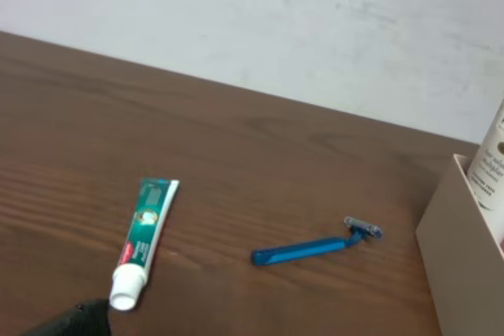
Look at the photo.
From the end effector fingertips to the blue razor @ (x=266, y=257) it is 24.1 centimetres.
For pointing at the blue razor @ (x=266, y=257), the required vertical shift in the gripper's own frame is down.
